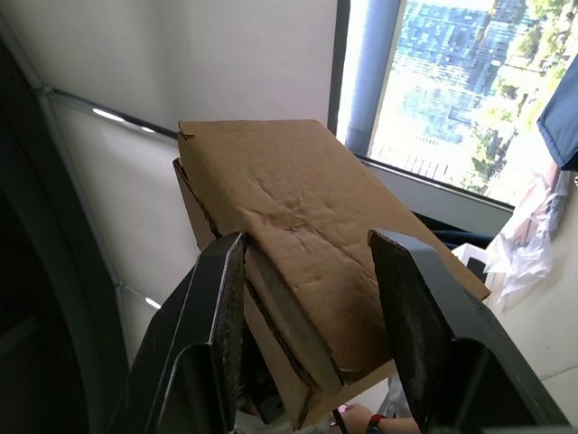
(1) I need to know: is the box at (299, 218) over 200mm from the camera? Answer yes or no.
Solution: no
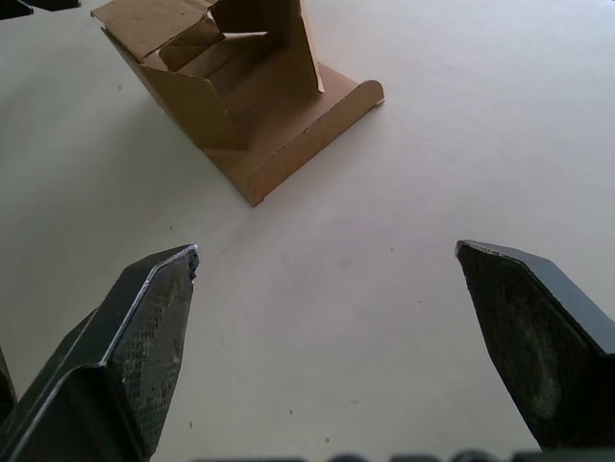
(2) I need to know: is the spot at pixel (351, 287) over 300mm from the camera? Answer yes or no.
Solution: no
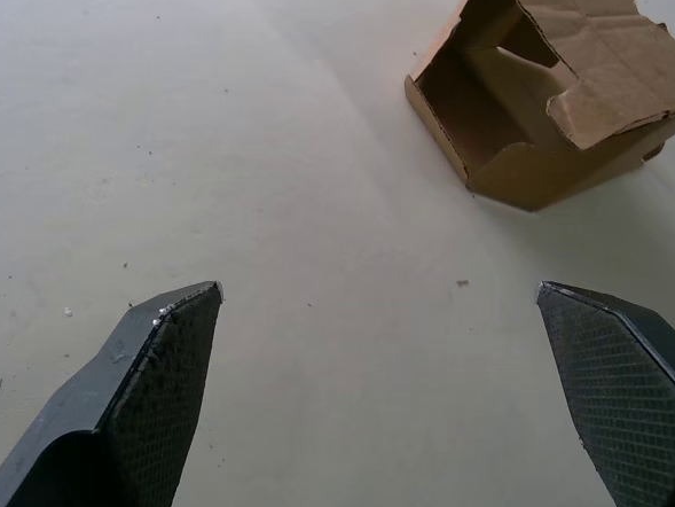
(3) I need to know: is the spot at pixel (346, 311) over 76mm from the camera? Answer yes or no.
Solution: yes
